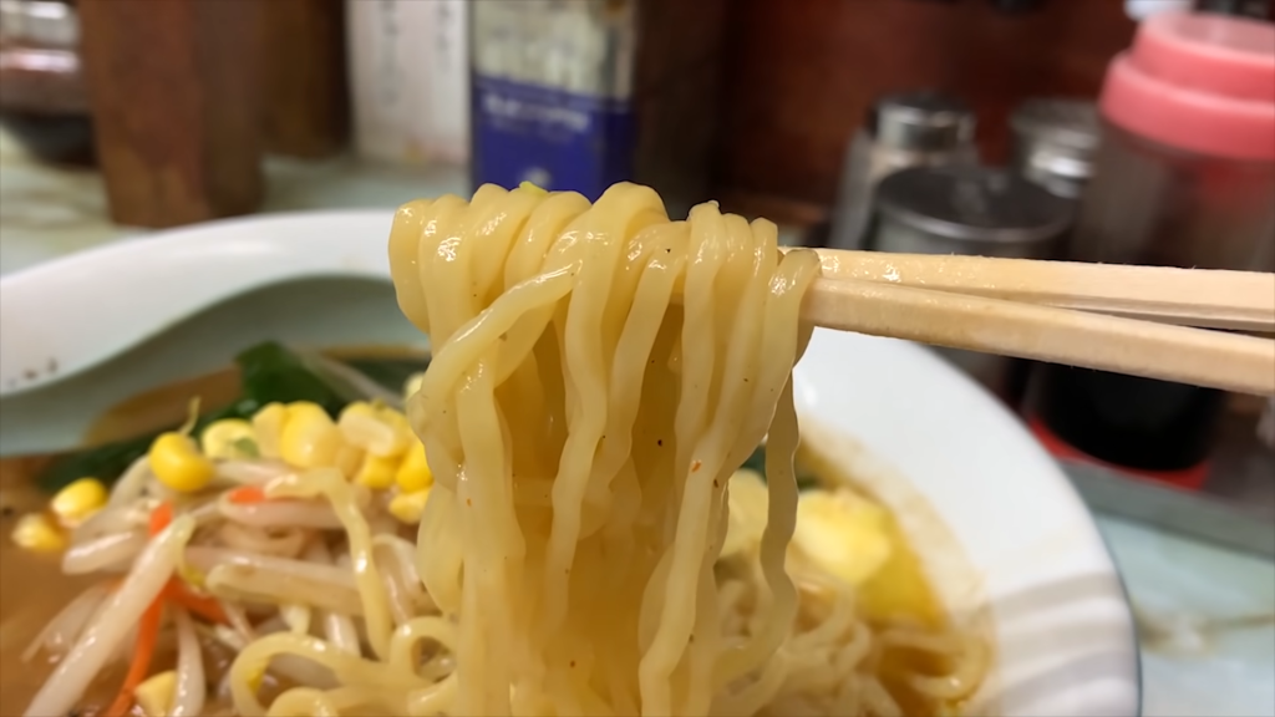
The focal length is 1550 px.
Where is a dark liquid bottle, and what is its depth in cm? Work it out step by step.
Pixel: (1129, 421)
Edge pixels: (1036, 398), (1212, 442)
Apparent span = sqrt((1212 - 1036)^2 + (442 - 398)^2) = 181 px
Actual span: about 5.4 cm
Depth = focal length * actual span / apparent span = 1550 * 5.4 / 181 = 46.2 cm
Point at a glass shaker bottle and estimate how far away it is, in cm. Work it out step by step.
Pixel: (898, 151)
Edge pixels: (828, 242), (954, 98)
Apparent span = sqrt((954 - 828)^2 + (242 - 98)^2) = 191 px
Actual span: about 6.6 cm
Depth = focal length * actual span / apparent span = 1550 * 6.6 / 191 = 53.6 cm
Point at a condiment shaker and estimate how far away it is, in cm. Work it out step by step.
Pixel: (971, 233)
Edge pixels: (939, 168), (1017, 398)
Apparent span = sqrt((1017 - 939)^2 + (398 - 168)^2) = 243 px
Actual span: about 7.6 cm
Depth = focal length * actual span / apparent span = 1550 * 7.6 / 243 = 48.5 cm
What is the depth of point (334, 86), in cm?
64.3
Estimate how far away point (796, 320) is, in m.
0.319
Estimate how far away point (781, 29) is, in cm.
59.7
